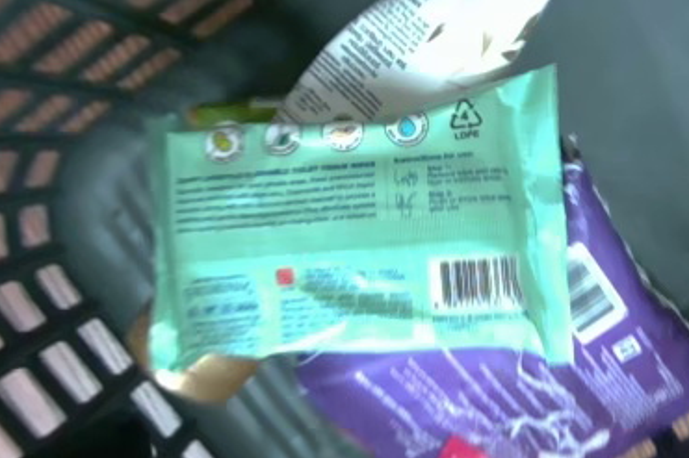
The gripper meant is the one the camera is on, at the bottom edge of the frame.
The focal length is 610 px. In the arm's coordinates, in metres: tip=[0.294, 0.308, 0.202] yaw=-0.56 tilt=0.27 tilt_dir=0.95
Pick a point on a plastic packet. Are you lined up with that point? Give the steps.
Plastic packet: pixel (357, 236)
Spot straight below the gripper: (428, 293)
Offset right in the picture ≈ -0.021 m
Offset up in the picture ≈ 0.015 m
Picture right, in the arm's axes = (cos(yaw), sin(yaw)) = (cos(-0.56), sin(-0.56)) = (0.847, -0.531)
Picture up, in the arm's axes = (-sin(yaw), cos(yaw)) = (0.531, 0.847)
Move = offset right × picture right + offset up × picture up = -0.021 × (0.847, -0.531) + 0.015 × (0.531, 0.847) = (-0.010, 0.024) m
Target = tip + move = (0.294, 0.308) + (-0.010, 0.024) = (0.284, 0.332) m
Length of the move = √((-0.010)² + 0.024²) = 0.026 m
Lined up (within 0.02 m)? 0.026 ≥ 0.02, so no
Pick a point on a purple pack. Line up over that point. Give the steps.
Purple pack: pixel (494, 425)
Spot straight below the gripper: (428, 293)
Offset right in the picture ≈ 0.025 m
Offset up in the picture ≈ -0.060 m
Picture right, in the arm's axes = (cos(yaw), sin(yaw)) = (cos(-0.56), sin(-0.56)) = (0.847, -0.531)
Picture up, in the arm's axes = (-sin(yaw), cos(yaw)) = (0.531, 0.847)
Move = offset right × picture right + offset up × picture up = 0.025 × (0.847, -0.531) + (-0.060) × (0.531, 0.847) = (-0.011, -0.064) m
Target = tip + move = (0.294, 0.308) + (-0.011, -0.064) = (0.283, 0.244) m
Length of the move = √((-0.011)² + (-0.064)²) = 0.065 m
Lined up to begin with (within 0.02 m)? 0.065 ≥ 0.02, so no
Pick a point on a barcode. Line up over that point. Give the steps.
Barcode: pixel (474, 282)
Spot straight below the gripper: (428, 293)
Offset right in the picture ≈ 0.013 m
Offset up in the picture ≈ 0.004 m
Picture right, in the arm's axes = (cos(yaw), sin(yaw)) = (cos(-0.56), sin(-0.56)) = (0.847, -0.531)
Picture up, in the arm's axes = (-sin(yaw), cos(yaw)) = (0.531, 0.847)
Move = offset right × picture right + offset up × picture up = 0.013 × (0.847, -0.531) + 0.004 × (0.531, 0.847) = (0.013, -0.004) m
Target = tip + move = (0.294, 0.308) + (0.013, -0.004) = (0.307, 0.304) m
Length of the move = √(0.013² + (-0.004)²) = 0.014 m
Lined up to begin with (within 0.02 m)? 0.014 < 0.02, so yes
